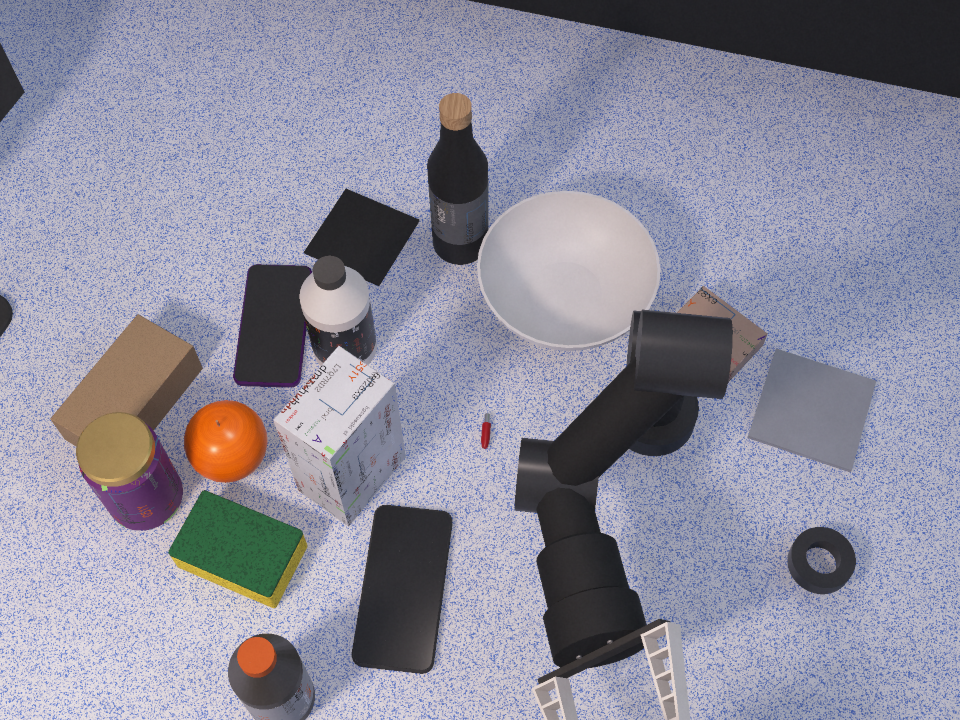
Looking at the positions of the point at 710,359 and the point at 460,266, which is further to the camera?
the point at 460,266

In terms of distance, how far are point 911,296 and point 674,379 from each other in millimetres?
464

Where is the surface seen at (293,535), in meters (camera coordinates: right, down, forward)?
(-0.173, 0.163, 1.225)

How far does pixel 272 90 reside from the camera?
151.3 centimetres

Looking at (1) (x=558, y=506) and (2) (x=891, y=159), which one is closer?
(1) (x=558, y=506)

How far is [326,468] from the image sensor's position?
1.153 meters

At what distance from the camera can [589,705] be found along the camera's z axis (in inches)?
46.91

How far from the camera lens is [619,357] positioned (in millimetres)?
1353

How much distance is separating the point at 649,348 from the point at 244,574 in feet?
1.446

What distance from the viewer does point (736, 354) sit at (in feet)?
4.337

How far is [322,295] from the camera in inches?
48.74

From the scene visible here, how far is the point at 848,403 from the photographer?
4.333 feet

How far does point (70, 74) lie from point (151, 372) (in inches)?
17.40

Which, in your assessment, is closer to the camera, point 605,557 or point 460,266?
point 605,557

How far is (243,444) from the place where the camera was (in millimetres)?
1242

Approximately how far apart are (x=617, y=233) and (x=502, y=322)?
17.1cm

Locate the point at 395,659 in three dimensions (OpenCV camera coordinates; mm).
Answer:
(-77, 273, 1204)
